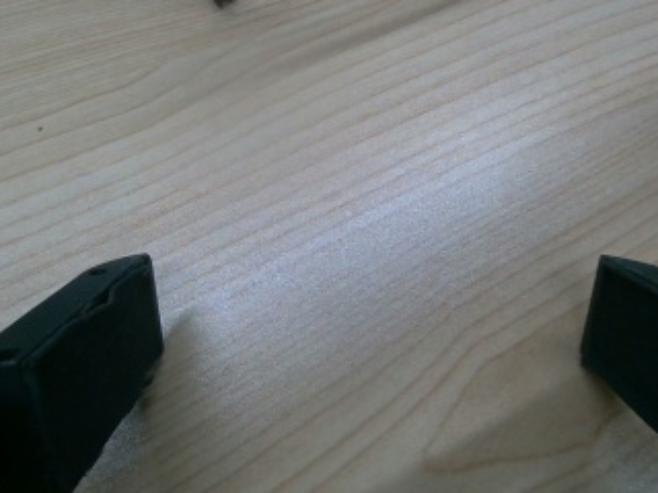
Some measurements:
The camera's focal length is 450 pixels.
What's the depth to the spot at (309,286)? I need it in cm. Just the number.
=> 10.4
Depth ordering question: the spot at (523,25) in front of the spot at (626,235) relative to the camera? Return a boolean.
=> false
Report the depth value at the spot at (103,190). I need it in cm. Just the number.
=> 11.5
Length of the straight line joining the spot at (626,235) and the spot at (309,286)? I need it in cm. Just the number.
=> 8.0
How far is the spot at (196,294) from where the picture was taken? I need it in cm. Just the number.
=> 10.3
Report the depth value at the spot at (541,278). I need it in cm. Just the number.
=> 10.5
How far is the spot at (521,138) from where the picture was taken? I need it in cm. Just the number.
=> 12.4
